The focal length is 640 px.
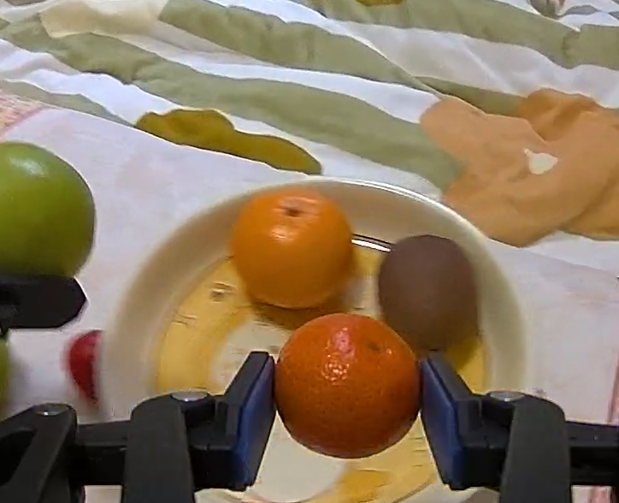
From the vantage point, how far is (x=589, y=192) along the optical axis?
612 mm

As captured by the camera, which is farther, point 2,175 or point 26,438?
point 2,175

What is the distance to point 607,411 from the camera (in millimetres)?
281

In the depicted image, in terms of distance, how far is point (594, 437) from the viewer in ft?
0.30

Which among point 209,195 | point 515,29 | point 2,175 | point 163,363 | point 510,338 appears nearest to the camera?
point 2,175

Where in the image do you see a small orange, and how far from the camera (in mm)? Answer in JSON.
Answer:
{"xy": [347, 383], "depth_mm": 132}

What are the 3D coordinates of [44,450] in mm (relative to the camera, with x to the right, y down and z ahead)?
(-37, 28, 81)

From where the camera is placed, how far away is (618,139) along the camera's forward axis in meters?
0.65

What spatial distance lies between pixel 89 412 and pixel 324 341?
0.21m

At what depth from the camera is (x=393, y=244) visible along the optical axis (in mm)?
315

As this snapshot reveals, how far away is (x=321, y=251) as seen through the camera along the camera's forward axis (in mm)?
300

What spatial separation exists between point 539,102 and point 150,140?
1.584 feet

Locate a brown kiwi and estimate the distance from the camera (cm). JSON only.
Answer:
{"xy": [426, 289], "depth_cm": 29.2}

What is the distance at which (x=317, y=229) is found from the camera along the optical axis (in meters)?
0.30

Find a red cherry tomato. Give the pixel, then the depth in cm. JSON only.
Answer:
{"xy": [84, 362], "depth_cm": 29.6}

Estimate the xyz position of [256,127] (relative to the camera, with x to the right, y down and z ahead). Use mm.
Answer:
(-62, -141, 723)

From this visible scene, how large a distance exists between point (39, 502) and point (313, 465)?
215mm

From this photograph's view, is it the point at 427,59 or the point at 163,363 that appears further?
the point at 427,59

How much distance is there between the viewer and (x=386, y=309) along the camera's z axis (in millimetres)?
300

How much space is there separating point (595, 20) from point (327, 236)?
0.68 meters
